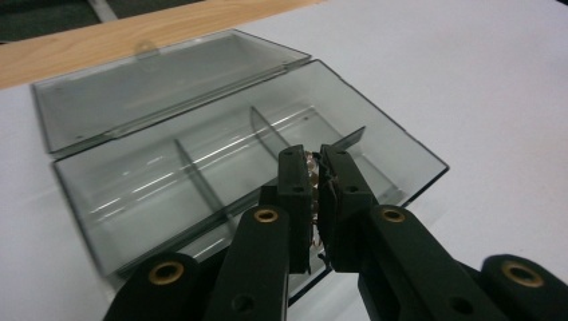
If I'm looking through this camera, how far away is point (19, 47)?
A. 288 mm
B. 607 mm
A
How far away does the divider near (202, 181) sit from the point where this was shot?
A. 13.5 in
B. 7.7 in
B
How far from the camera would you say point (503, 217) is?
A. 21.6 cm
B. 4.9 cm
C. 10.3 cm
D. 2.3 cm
A
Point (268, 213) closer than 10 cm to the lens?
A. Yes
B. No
A
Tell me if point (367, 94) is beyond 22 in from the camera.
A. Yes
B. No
B
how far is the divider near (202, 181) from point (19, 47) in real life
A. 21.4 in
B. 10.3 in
B
